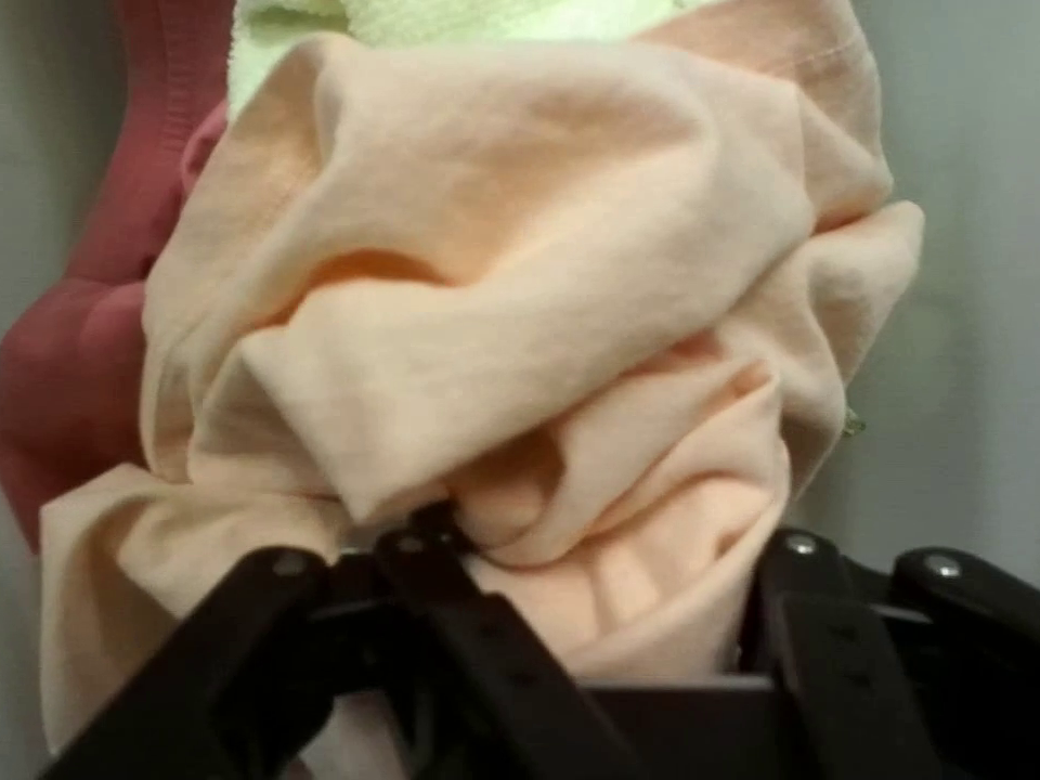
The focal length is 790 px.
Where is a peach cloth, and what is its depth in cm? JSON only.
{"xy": [533, 272], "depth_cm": 11.8}
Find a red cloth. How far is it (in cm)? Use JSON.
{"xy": [66, 377], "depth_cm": 18.6}
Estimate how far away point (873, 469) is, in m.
0.234
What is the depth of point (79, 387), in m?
0.186
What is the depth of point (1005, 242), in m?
0.177
